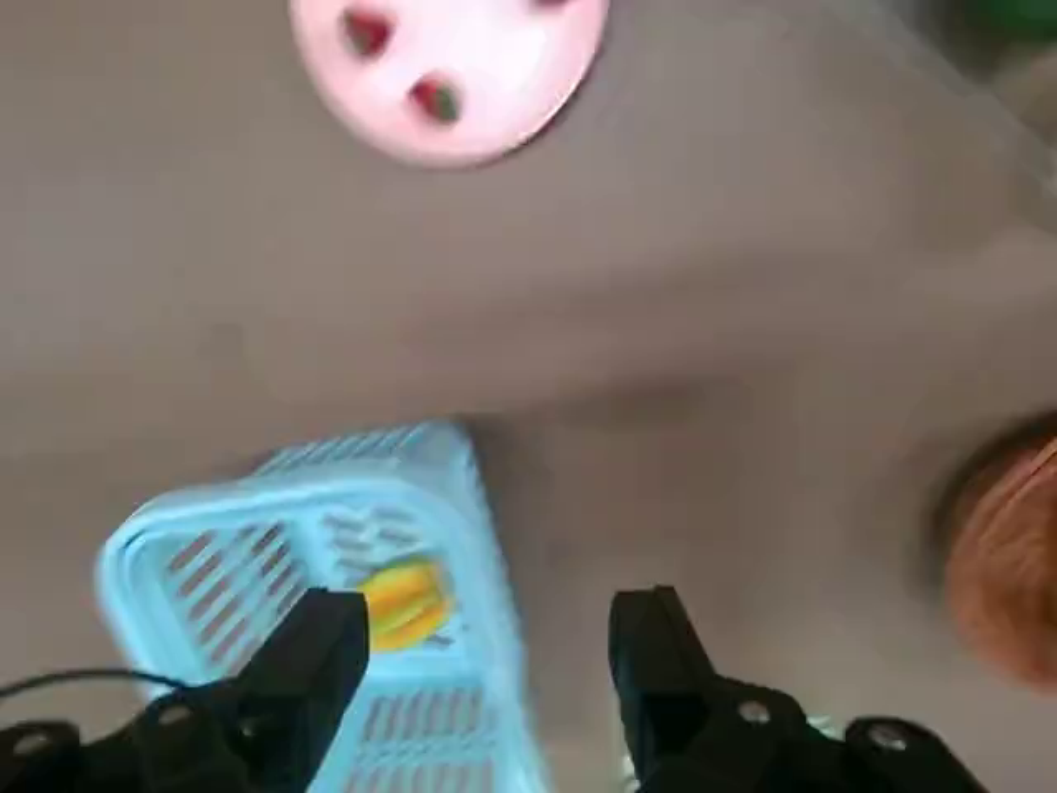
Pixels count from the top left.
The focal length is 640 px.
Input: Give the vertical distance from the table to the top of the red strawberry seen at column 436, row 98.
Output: approx. 2.1 cm
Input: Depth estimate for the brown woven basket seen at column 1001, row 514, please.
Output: approx. 45.1 cm
